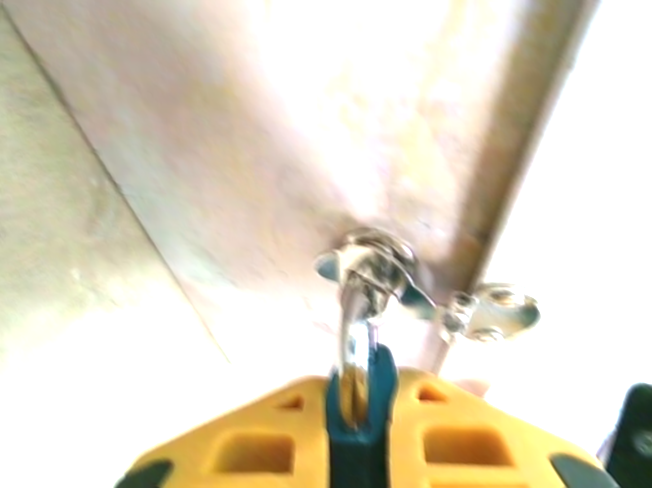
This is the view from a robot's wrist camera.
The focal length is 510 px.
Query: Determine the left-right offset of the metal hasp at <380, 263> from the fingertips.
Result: 0.004 meters right
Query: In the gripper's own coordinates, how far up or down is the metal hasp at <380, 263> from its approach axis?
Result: 0.028 meters up
